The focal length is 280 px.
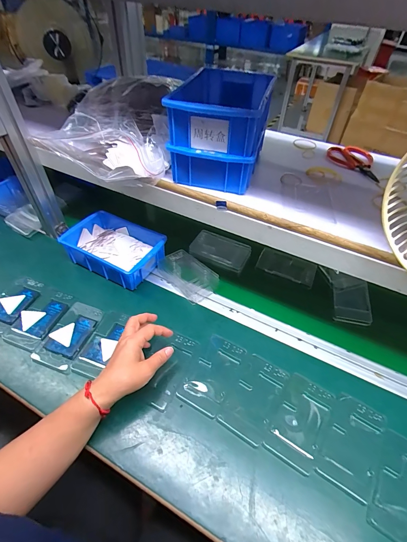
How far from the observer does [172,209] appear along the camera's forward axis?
0.496 meters

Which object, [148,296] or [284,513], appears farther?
[148,296]

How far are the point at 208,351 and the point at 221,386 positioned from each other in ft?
0.206

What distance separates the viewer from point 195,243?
25.50 inches

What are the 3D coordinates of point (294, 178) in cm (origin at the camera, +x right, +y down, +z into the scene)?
(15.4, -15.7, 48.3)

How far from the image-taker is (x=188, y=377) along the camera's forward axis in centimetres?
47.4

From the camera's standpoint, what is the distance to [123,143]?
0.463 metres

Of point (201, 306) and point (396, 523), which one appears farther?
point (201, 306)

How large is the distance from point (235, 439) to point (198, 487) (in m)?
0.078

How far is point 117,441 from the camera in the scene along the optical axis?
16.30 inches

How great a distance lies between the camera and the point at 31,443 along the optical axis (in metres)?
0.368

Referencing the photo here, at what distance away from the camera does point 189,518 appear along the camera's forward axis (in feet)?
1.182

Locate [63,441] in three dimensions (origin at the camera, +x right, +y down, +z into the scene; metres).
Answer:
(-0.180, 0.220, 0.365)

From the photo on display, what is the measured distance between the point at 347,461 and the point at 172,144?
1.722 ft

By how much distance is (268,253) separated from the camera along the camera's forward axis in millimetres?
670

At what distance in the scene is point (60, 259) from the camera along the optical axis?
25.82 inches

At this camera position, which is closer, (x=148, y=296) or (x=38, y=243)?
(x=148, y=296)

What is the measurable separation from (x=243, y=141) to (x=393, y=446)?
488 millimetres

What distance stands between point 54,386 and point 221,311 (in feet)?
1.067

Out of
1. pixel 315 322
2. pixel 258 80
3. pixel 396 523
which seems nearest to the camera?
pixel 396 523

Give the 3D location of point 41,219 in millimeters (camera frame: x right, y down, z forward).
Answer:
(-386, -123, 678)

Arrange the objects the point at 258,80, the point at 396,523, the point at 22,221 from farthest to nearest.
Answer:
the point at 22,221, the point at 258,80, the point at 396,523

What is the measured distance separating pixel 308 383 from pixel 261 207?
29.9 centimetres
